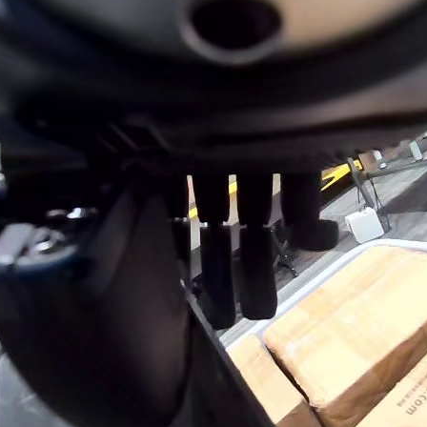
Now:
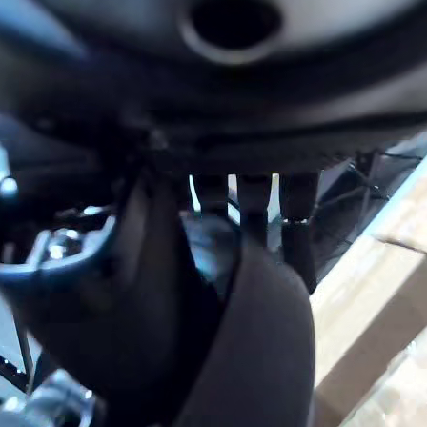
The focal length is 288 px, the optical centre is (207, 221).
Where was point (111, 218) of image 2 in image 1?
moved
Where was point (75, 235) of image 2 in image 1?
moved
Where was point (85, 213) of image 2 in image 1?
moved
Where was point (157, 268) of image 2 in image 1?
on the gripper
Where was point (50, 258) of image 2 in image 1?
moved
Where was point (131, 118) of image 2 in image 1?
on the gripper
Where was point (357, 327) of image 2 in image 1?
out of view
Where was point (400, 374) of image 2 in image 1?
out of view
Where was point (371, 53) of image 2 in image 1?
on the gripper
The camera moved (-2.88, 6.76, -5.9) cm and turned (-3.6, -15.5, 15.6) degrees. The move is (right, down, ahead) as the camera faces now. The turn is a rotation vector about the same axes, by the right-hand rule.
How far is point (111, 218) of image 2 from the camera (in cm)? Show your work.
Same point in image 1: it moved, so can't triangulate
Depth by eye ≈ 5.3 cm
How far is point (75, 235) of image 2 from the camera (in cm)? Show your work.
Same point in image 1: it moved, so can't triangulate
Depth by eye ≈ 5.3 cm
